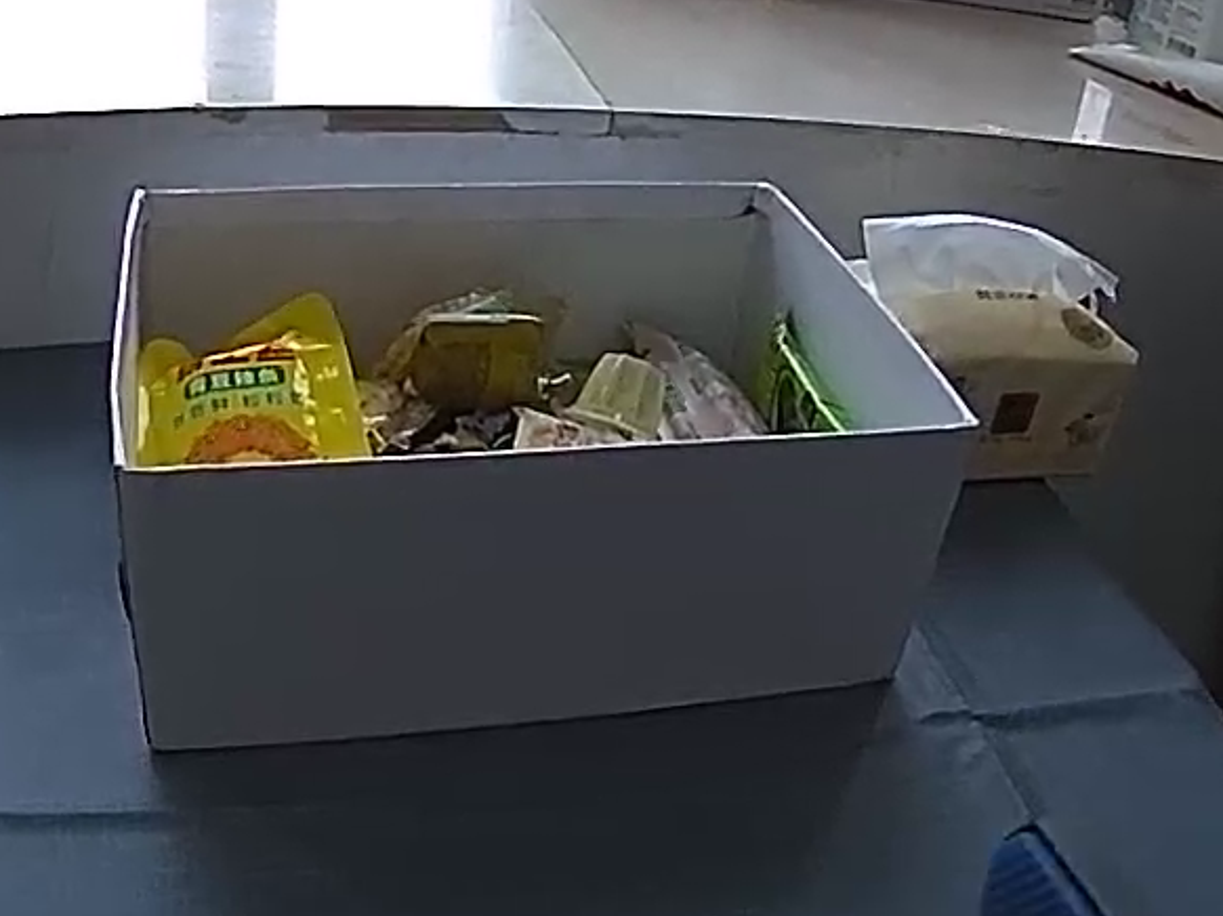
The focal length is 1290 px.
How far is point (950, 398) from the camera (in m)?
0.44
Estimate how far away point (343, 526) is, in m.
0.39
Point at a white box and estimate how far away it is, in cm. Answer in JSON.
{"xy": [488, 589], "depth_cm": 41.6}
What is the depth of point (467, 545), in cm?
40.4
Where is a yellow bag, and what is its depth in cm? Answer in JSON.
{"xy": [278, 389], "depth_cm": 46.8}
